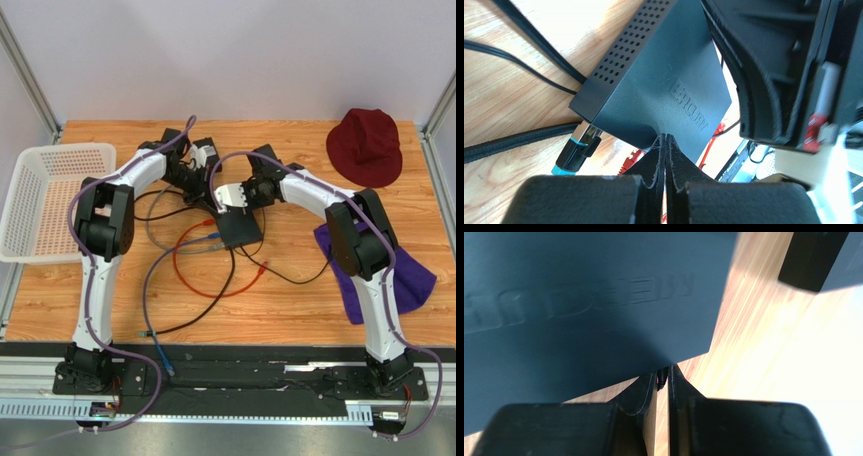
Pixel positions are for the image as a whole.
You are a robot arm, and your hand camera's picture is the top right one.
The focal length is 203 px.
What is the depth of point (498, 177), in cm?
10.7
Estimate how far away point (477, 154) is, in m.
0.094
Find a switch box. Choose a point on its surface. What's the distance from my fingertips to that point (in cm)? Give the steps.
Where the fingertips would meet: pixel (665, 139), depth ≈ 14.9 cm
Switch box: pixel (651, 93), depth ≈ 12.8 cm
Ahead = object depth − fingertip depth = 12.8 − 14.9 = -2.1 cm
Right of the fingertips ≈ -0.8 cm
Down from the fingertips ≈ -3.2 cm
Distance = √(ahead² + right² + down²) = √((-2.1)² + (-0.8)² + (-3.2)²) = 3.9 cm
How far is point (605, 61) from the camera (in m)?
0.120
